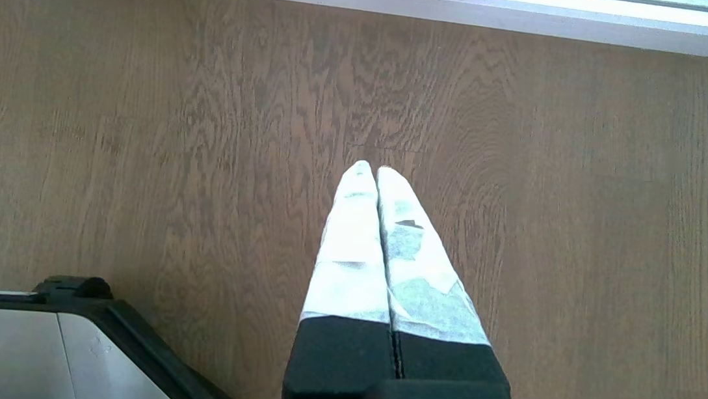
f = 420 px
Prompt: Please report the distance between the lens and pixel (59, 86).
Response: 62 cm

Prompt: Estimate the camera's range to pixel (263, 392).
Response: 62 cm

Prompt: Can you tell how far pixel (58, 245) is from the camera?
Response: 61 cm

Prompt: How much distance separates the camera from pixel (292, 215)?
Response: 64 cm

Prompt: If I drew a straight line from pixel (263, 381) to pixel (58, 245), how long would it be?
Response: 37 cm

